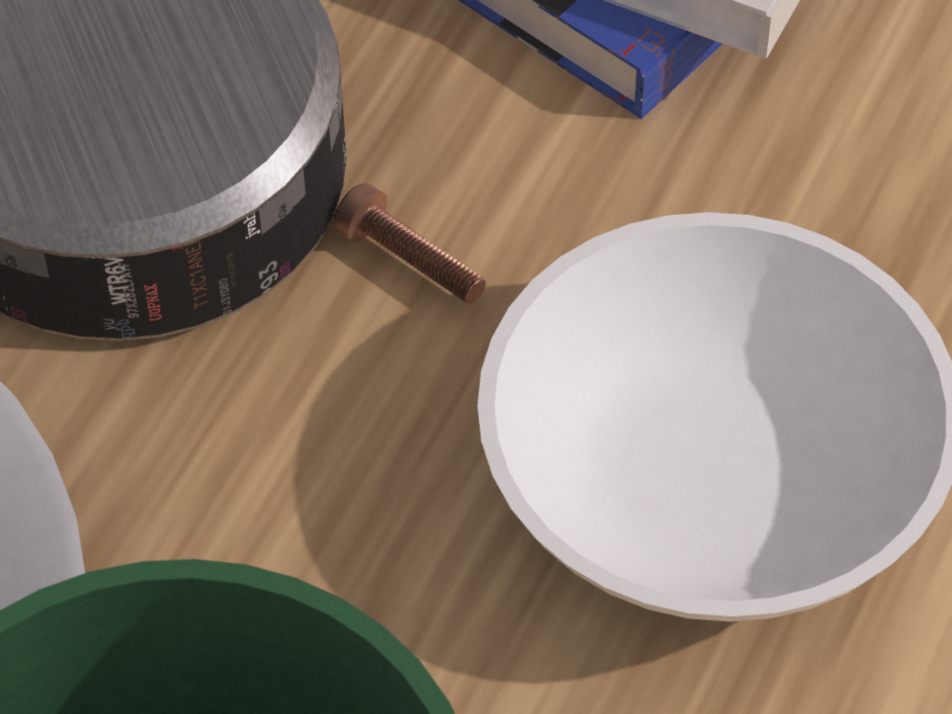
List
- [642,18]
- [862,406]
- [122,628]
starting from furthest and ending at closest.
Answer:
[642,18]
[862,406]
[122,628]

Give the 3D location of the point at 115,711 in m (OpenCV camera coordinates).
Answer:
(-0.051, 0.051, 0.401)

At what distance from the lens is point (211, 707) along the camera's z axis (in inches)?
15.94

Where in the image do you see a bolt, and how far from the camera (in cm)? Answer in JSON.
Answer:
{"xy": [403, 241], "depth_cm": 53.8}

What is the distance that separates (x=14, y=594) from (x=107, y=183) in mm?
78

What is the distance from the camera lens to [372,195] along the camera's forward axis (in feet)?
1.772

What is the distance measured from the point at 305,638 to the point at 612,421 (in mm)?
149

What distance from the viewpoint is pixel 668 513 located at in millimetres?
507

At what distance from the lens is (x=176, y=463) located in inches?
20.41

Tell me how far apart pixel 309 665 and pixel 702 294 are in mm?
161

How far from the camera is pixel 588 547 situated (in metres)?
0.496

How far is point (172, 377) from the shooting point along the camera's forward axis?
20.84 inches

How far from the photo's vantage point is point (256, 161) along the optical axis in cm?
51.4

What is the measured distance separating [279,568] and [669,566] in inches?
2.76

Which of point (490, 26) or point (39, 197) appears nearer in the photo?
point (39, 197)

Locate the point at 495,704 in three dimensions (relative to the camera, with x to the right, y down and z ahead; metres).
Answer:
(0.003, 0.061, 0.490)

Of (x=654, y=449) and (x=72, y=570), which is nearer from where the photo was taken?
(x=72, y=570)

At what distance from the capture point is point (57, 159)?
20.27 inches
